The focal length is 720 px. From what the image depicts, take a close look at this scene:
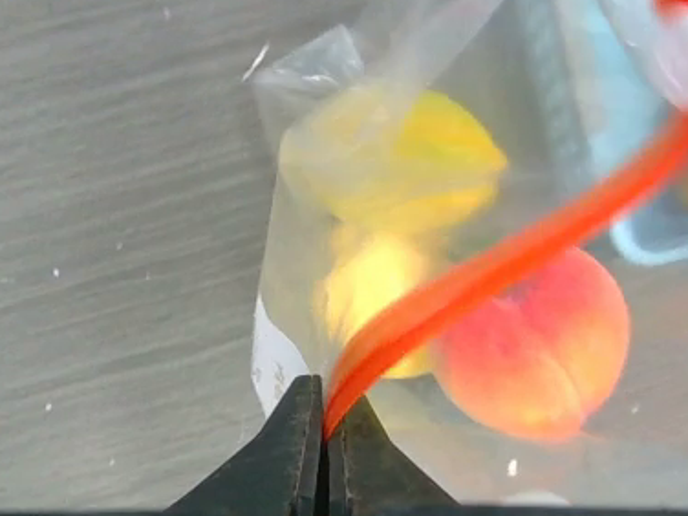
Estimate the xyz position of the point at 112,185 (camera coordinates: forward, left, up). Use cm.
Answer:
(39.4, 12.7, 3.9)

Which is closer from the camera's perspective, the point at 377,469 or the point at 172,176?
the point at 377,469

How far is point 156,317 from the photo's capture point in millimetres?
390

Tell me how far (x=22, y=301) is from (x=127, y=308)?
0.056 m

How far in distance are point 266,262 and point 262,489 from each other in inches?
12.24

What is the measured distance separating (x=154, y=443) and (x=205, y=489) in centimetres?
31.8

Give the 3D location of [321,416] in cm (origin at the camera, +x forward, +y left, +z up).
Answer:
(12.1, 0.4, -2.7)

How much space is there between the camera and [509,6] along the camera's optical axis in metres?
0.394

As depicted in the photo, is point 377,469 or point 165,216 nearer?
point 377,469

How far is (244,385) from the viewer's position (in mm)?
392

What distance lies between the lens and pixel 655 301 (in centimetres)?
40.5

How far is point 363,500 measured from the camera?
8.3 centimetres

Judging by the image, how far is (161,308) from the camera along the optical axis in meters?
0.391

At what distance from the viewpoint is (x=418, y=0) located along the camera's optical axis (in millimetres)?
412

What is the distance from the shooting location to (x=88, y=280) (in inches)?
15.27

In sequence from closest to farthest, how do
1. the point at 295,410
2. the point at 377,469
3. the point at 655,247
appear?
1. the point at 377,469
2. the point at 295,410
3. the point at 655,247

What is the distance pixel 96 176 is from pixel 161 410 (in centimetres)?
13.3

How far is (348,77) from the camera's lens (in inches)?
15.90

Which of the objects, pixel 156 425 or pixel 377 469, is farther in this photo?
pixel 156 425

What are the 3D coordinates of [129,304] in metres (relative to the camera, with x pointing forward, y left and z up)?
(0.389, 0.117, -0.026)

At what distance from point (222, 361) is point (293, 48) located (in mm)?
179

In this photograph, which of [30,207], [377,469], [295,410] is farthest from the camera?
[30,207]

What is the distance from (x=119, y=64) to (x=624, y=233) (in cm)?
28.1
